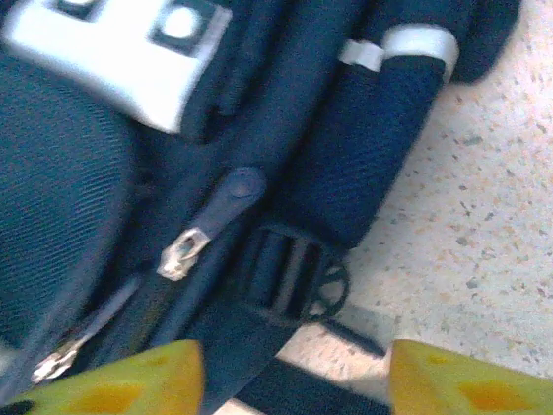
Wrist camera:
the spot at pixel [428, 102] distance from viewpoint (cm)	13
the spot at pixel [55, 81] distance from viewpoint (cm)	15
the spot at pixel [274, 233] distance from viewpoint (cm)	13
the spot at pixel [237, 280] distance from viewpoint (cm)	14
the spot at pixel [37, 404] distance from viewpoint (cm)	6
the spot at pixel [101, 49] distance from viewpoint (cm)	16
